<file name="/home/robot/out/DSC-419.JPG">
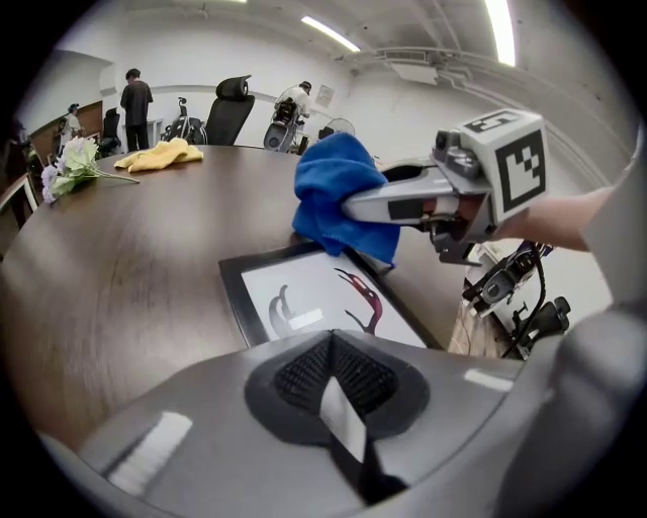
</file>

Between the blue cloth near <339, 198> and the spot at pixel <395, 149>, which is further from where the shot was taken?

The spot at pixel <395, 149>.

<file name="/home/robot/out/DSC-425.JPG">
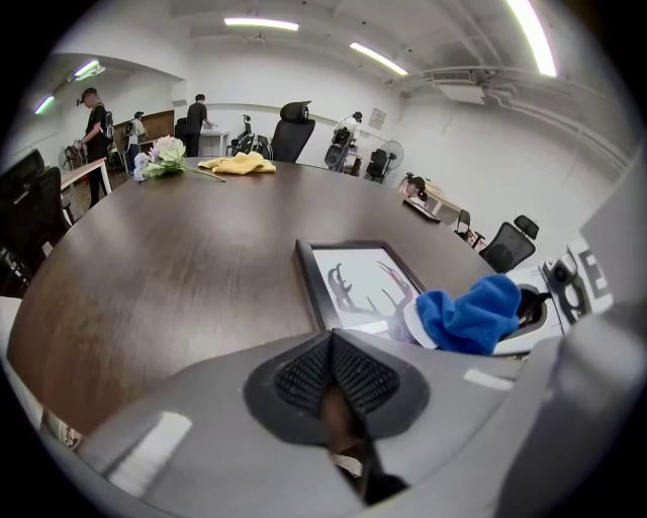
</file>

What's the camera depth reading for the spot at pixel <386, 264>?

About 8.2 in.

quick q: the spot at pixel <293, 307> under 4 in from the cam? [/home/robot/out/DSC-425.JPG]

Nope.

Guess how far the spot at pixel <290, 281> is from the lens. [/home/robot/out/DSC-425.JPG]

About 6.1 in.

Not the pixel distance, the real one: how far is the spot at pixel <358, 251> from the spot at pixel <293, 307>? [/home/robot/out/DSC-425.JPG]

About 4.8 in.

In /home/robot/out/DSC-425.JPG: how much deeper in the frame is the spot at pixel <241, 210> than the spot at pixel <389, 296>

About 2.6 in.

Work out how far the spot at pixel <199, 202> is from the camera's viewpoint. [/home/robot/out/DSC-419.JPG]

About 6.8 in.

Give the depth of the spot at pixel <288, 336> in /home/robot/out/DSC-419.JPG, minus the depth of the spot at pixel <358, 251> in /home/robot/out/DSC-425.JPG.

-4.5 in.

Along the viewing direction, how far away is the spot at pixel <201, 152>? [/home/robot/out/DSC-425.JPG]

About 103.7 in.

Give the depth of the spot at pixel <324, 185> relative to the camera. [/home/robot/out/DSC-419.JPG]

About 4.9 in.

